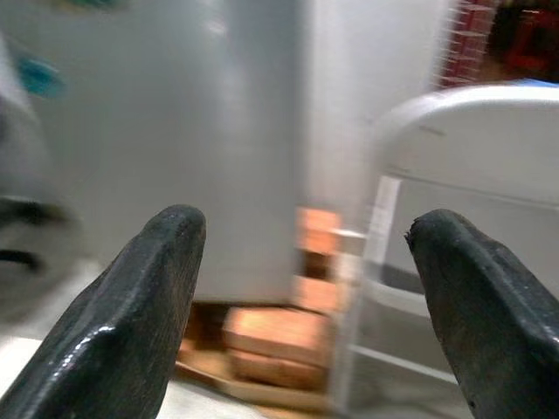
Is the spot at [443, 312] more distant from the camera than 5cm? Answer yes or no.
Yes.
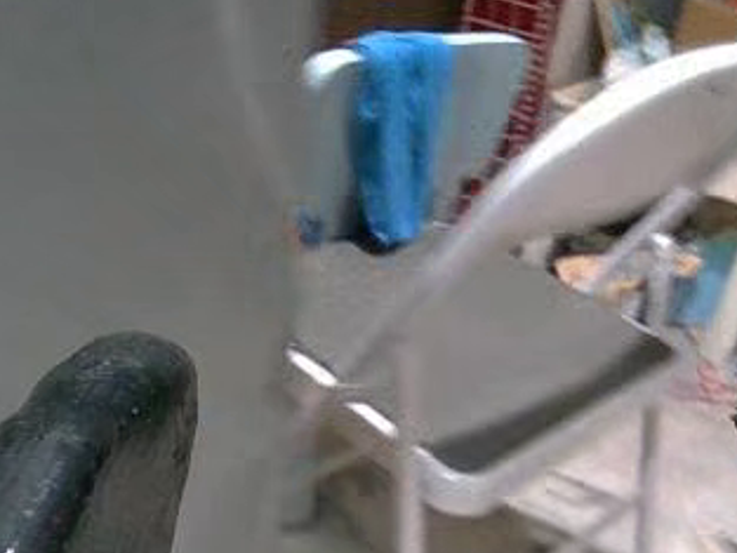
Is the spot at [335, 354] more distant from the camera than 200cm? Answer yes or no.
No.
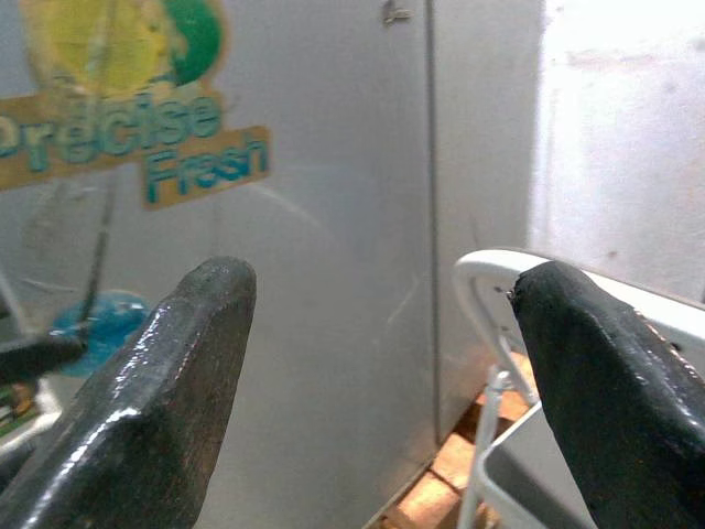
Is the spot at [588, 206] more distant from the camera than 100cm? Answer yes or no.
No.
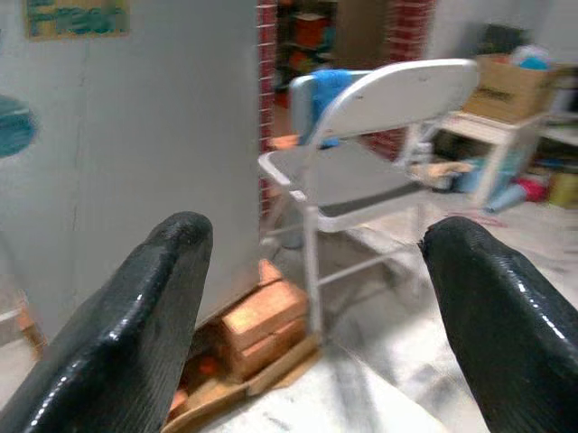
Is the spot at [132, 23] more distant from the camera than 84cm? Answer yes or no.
No.
